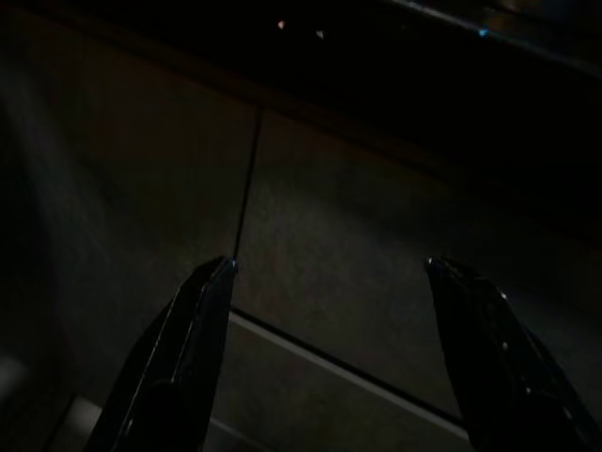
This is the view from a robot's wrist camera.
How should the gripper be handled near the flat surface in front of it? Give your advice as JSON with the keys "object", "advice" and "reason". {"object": "open gripper", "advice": "move slowly and stop at the first light contact", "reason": "the scene is too dark to judge the surface well, and pressing hard could scratch it or damage the fingertips"}
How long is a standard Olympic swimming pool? A standard Olympic swimming pool is 50 metres long.
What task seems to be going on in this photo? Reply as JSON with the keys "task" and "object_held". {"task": "unclear; an open gripper is pointed at a dimly lit tiled surface", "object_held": null}
how far is it the spot at (329, 227) to pixel (361, 148)
In metres, please. 0.051 metres
I want to know how far the spot at (329, 227) is from the camera. In metres, please. 0.217 metres
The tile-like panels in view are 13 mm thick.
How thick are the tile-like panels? 13 mm
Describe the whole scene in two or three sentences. The scene is very dark, with two black gripper fingers reaching in from the bottom edge and nothing between them. Beyond them is a dull brownish-grey surface split into large panels, like tiles, by straight lines. A nearly black area fills the top, with a few tiny bright specks in it.
